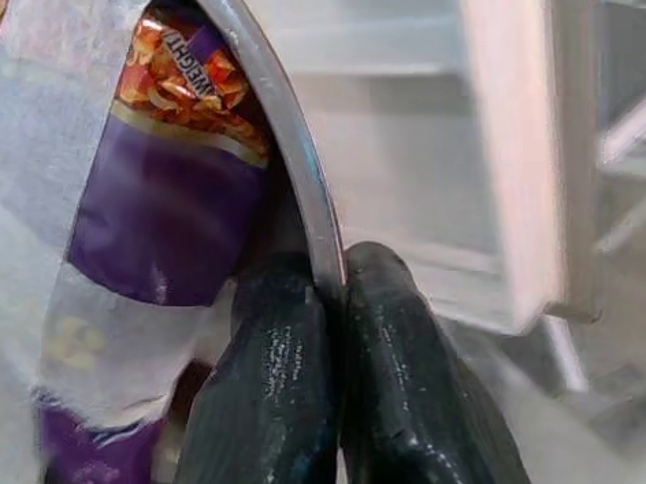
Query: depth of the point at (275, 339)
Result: 68 mm.
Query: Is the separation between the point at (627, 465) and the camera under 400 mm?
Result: No.
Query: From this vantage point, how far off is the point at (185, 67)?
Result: 91 mm.
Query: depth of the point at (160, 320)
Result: 108 mm.
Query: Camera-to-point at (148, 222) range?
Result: 100 mm.
